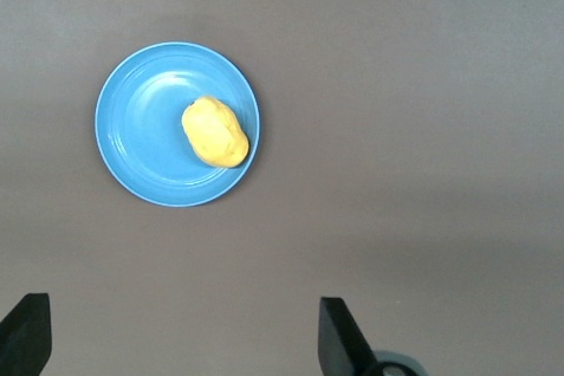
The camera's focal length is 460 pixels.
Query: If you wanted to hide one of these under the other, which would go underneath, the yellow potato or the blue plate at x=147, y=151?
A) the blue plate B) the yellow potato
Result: B) the yellow potato
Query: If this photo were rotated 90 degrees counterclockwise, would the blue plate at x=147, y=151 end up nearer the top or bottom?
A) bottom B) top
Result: A) bottom
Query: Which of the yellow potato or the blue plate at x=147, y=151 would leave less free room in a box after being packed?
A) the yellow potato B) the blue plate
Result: B) the blue plate
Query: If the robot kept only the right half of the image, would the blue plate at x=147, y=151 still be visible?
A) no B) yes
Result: A) no
